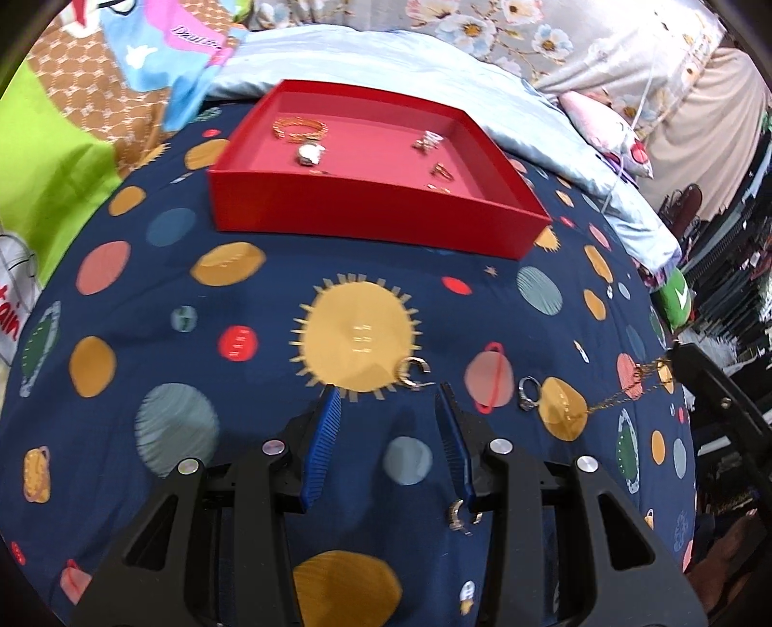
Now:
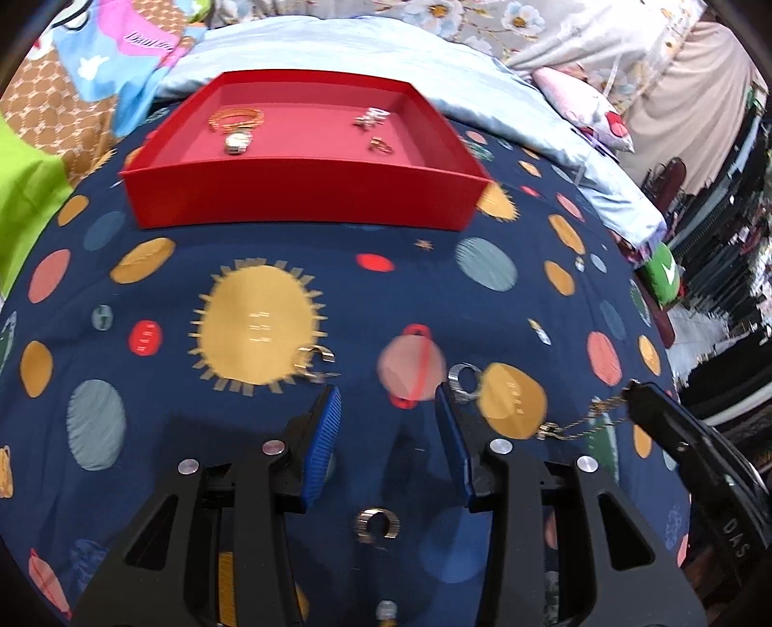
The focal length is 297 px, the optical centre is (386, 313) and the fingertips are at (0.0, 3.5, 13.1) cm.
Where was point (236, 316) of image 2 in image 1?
[339, 327]
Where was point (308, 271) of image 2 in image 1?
[405, 290]
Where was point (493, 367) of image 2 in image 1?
[548, 380]
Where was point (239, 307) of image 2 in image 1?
[342, 319]
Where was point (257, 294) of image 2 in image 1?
[359, 308]
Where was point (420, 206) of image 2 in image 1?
[486, 236]
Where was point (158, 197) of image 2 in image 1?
[240, 202]
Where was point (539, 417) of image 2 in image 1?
[582, 425]
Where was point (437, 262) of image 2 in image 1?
[504, 288]
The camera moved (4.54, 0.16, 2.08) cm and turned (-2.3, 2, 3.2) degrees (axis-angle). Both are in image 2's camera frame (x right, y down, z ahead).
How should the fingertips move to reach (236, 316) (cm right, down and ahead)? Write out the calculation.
In image 1: (339, 327)
Lens distortion: too large to triangulate
Estimated depth ≈ 13.7 cm
Right of the camera ≈ -7.6 cm
Down from the camera ≈ 0.2 cm
From the fingertips = (right, down, depth) - fingertips = (-7.6, 0.2, 13.7) - (0.0, 3.5, 13.1) = (-7.6, -3.3, 0.6) cm
Between the fingers? no
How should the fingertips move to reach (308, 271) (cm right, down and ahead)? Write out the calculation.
In image 1: (405, 290)
Lens distortion: small
Without the rotation = (405, 290) rotated by (2.3, -2, -3.2) degrees = (393, 277)
Parallax in x = 393 - 308 = 85 px
Pixels from centre = 393 - 386 = 7 px
Depth = (focal length × move right - pixels from centre × move ahead) / parallax = (297 × 4.54 - 7 × 2.08) / 85 = (1348.38 - 14.56) / 85 = 1333.82 / 85 = 15.7 cm
Right of the camera ≈ -4.3 cm
Down from the camera ≈ -2.3 cm
From the fingertips = (right, down, depth) - fingertips = (-4.3, -2.3, 15.7) - (0.0, 3.5, 13.1) = (-4.3, -5.8, 2.6) cm
Between the fingers? no
